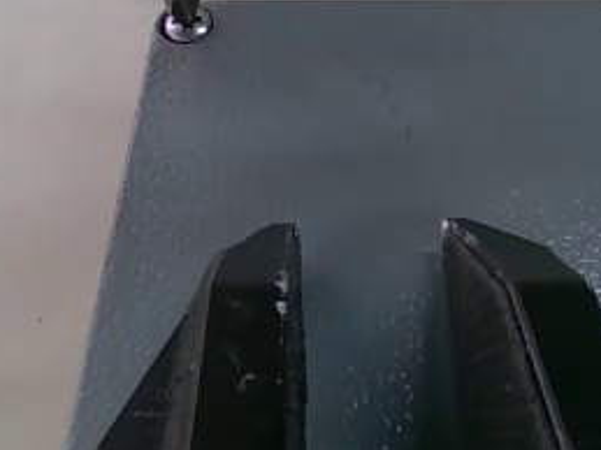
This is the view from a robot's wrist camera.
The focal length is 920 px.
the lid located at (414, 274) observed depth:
0.104 meters
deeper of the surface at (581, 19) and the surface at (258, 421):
the surface at (581, 19)
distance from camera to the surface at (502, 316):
0.076 meters
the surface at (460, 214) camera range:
0.108 meters
